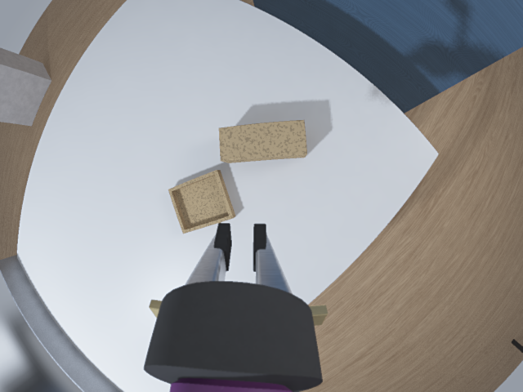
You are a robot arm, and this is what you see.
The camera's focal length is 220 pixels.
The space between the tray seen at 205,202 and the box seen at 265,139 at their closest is 18mm.
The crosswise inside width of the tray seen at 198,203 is 66mm.
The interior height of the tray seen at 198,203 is 11mm.
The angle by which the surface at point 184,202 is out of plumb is 89°.
